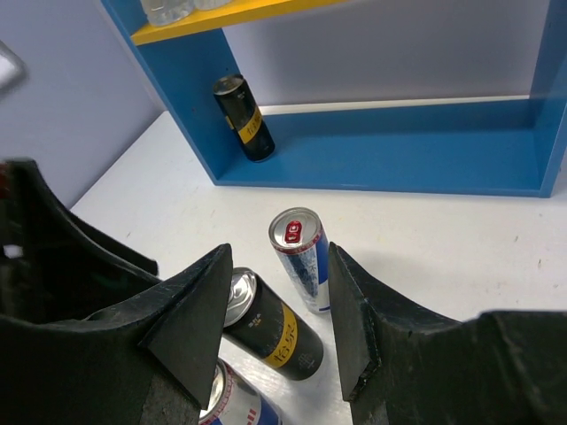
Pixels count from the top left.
**Question:** Depth reading at the dark can at x=244, y=117 (mm)? Leave out the unit.
**Answer:** 560

**Question:** Check: the spot at x=327, y=224 nearer than 1100 mm to camera?
**Answer:** yep

**Question:** Camera-to-spot at x=434, y=295 range (mm)? Leave out the unit.
**Answer:** 384

**Question:** need distance the spot at x=525, y=134 to the dark can at x=244, y=117
(Unit: mm) Leave out the unit.
**Answer:** 416

**Question:** Does the spot at x=104, y=289 sit beyond the 400 mm mark from the camera?
**Answer:** nope

**Question:** What's the distance from my viewpoint to the spot at x=525, y=134 (mm)? Leave out the unit.
**Answer:** 487

